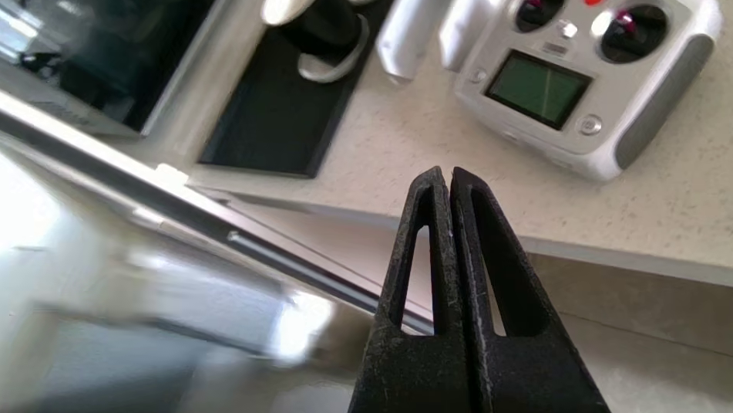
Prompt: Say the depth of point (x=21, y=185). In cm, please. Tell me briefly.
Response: Measured from the camera, point (x=21, y=185) is 56.5 cm away.

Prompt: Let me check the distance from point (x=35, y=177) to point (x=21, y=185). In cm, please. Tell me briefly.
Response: Point (x=35, y=177) and point (x=21, y=185) sit about 1.5 cm from each other.

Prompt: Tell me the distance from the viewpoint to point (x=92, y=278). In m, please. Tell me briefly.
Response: In camera coordinates, point (x=92, y=278) has a depth of 0.626 m.

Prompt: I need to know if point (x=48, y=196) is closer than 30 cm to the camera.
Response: No

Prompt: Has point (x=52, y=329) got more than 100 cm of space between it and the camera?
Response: No

